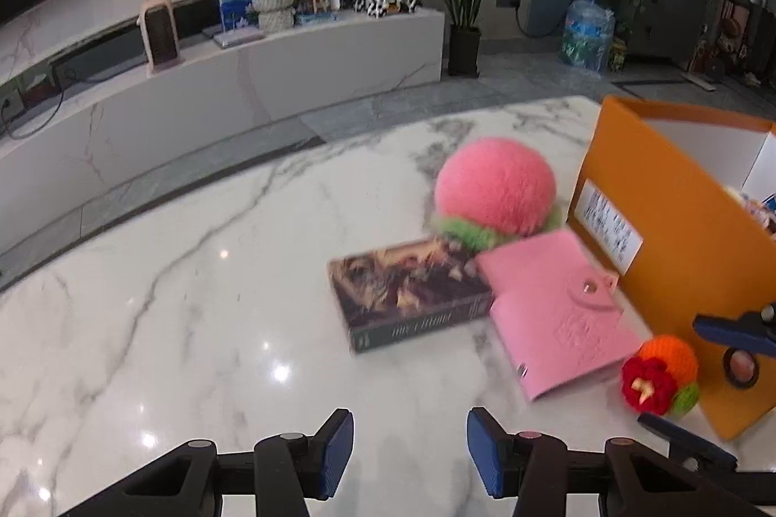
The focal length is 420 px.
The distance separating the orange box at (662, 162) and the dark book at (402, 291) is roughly 178 mm.
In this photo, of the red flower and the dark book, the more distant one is the dark book.
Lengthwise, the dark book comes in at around 86 mm.
